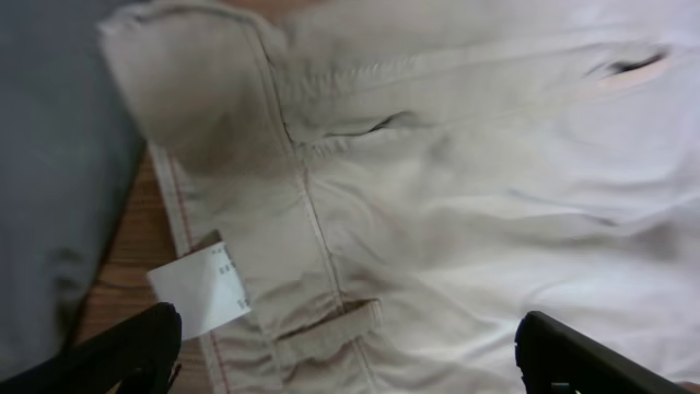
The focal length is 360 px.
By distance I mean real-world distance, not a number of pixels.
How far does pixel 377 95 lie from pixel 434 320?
126 mm

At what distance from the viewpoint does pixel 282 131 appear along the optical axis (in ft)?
0.60

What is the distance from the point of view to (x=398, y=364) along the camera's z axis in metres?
0.20

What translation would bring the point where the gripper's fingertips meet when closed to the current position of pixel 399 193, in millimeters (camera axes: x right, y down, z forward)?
(27, -36, 94)

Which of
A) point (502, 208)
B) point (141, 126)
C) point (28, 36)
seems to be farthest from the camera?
point (502, 208)

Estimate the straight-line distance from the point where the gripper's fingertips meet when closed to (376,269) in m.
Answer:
0.10

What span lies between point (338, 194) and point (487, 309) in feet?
0.35

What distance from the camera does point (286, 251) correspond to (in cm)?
19.1

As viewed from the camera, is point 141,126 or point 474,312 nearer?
point 141,126

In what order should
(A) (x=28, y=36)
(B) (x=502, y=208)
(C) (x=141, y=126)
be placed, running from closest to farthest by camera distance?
1. (A) (x=28, y=36)
2. (C) (x=141, y=126)
3. (B) (x=502, y=208)

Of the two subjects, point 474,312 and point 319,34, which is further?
point 474,312

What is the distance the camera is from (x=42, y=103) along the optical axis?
5.70 inches

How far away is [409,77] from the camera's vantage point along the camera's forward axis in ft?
0.60

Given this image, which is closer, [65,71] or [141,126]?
[65,71]

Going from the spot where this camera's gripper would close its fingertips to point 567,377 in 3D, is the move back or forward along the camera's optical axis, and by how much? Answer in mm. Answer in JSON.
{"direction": "back", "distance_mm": 20}

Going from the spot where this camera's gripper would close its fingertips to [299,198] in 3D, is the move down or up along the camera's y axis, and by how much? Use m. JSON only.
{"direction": "up", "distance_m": 0.033}

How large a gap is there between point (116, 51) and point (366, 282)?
0.542ft

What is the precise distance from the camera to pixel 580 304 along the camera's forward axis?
0.20m

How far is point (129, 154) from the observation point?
17.1 centimetres

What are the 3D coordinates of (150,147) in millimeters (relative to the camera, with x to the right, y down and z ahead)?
(-103, -26, 181)

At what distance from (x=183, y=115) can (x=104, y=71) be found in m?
0.04

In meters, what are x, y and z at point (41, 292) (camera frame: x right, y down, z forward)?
(-0.139, 0.042, 0.158)

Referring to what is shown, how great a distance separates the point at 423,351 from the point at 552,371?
0.13 metres

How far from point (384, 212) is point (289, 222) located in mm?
51

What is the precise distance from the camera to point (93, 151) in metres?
0.16

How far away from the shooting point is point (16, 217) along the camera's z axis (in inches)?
5.84

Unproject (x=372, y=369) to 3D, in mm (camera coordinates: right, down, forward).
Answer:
(12, 99, 204)
